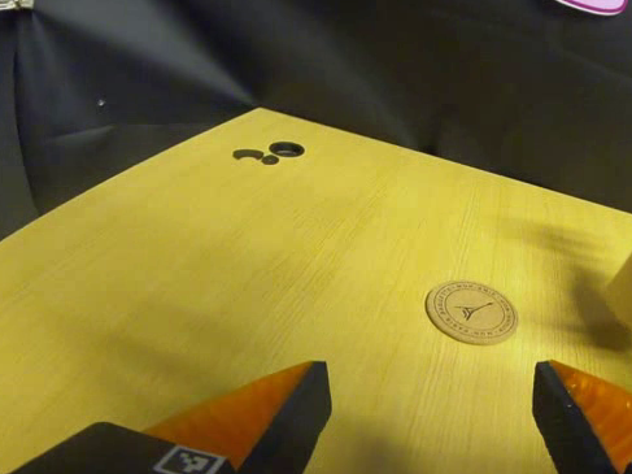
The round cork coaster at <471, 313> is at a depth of 14 in.
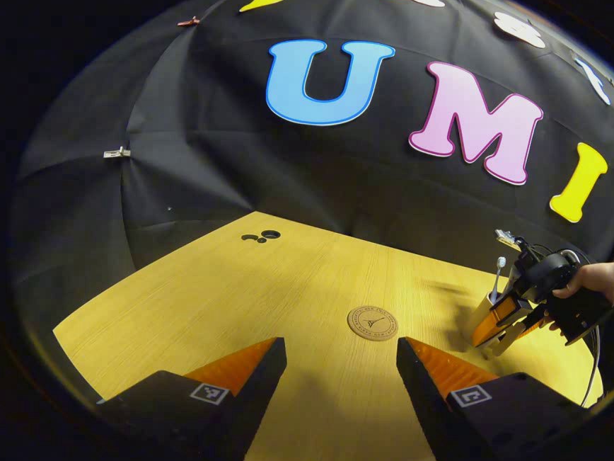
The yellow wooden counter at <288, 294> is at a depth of 16 in.
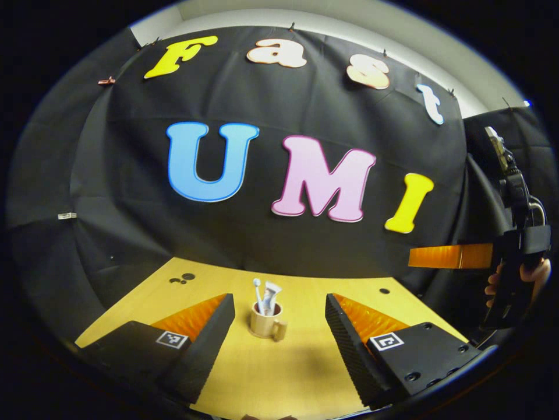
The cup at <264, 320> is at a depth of 15 in.
